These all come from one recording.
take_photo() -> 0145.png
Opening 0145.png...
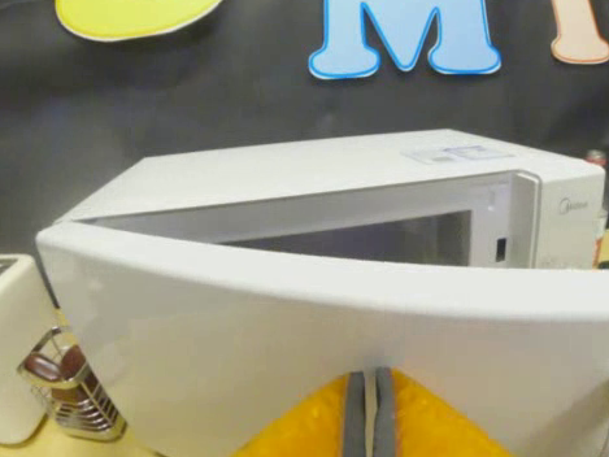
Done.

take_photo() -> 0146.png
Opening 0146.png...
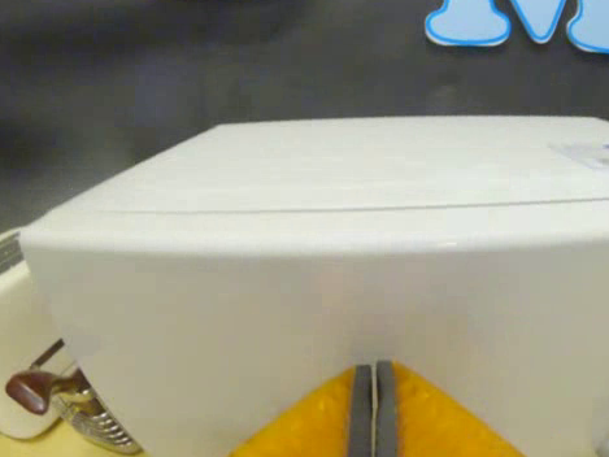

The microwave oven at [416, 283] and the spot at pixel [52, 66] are 0.61 m apart.
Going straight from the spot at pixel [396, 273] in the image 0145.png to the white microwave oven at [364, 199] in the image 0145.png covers 0.14 m.
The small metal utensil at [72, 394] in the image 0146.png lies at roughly 0.28 m from the camera.
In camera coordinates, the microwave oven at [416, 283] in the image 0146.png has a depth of 0.14 m.
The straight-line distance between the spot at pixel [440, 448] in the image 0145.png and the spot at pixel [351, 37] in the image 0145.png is 0.66 m.
